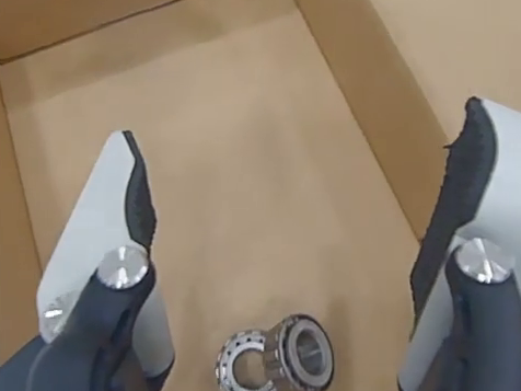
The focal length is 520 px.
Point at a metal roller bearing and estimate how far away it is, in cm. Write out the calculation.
Pixel: (296, 347)
Endpoints: (263, 355), (333, 355)
Apparent size = 333 - 263 = 70 px
Real size ≈ 3.3 cm
Distance = focal length * real size / apparent size = 520 * 3.3 / 70 = 24.5 cm
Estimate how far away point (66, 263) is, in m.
0.094
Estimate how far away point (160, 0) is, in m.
0.342
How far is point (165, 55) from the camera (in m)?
0.333
